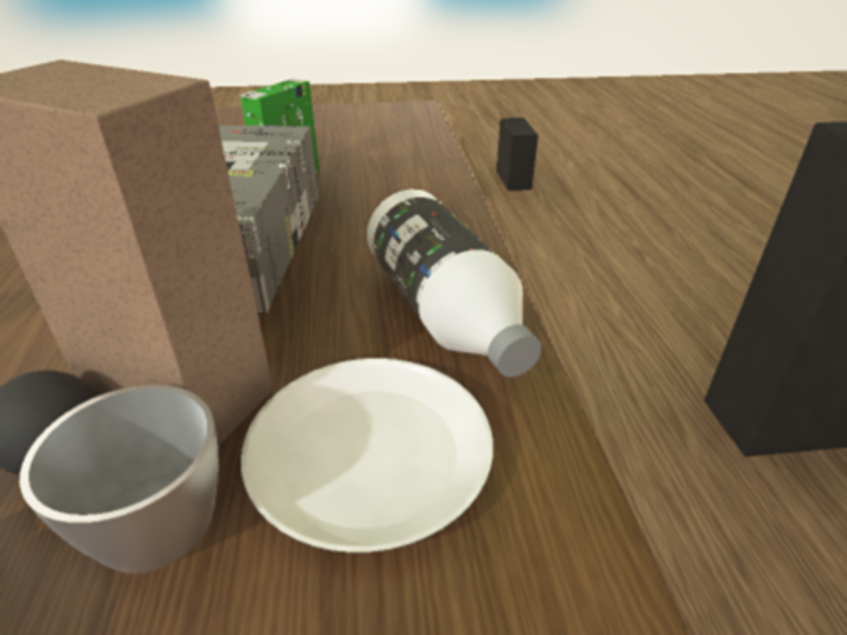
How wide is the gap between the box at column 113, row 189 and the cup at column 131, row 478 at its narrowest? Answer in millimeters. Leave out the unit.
4

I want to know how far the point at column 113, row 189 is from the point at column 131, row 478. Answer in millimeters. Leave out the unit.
158

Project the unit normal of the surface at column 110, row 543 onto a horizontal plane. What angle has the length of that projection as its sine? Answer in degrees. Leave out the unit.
81

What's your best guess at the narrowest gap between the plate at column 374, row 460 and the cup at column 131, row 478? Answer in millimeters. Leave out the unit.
13

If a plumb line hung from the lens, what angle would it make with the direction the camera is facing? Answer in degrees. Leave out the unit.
54

